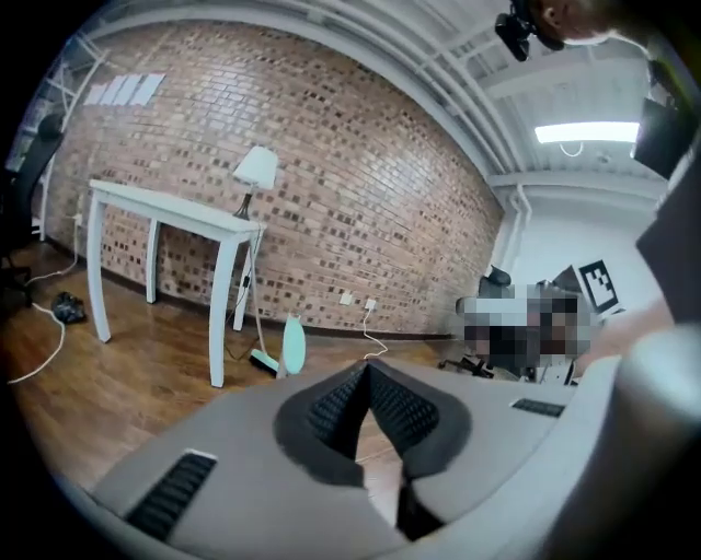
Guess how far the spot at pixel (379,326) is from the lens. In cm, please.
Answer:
157.2
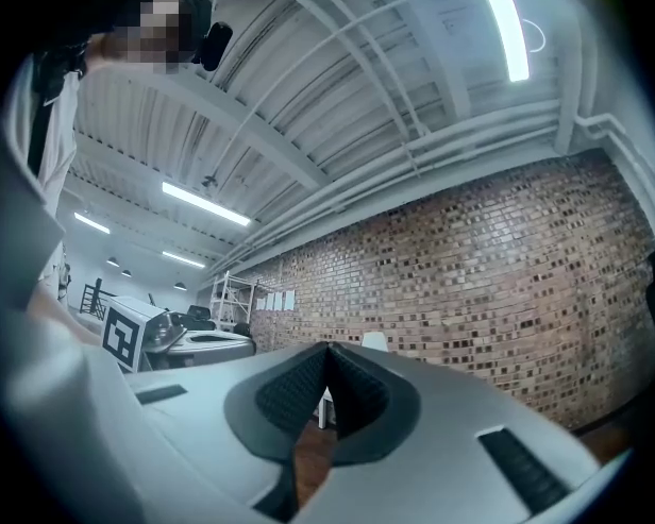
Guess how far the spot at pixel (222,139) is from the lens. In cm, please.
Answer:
134.0
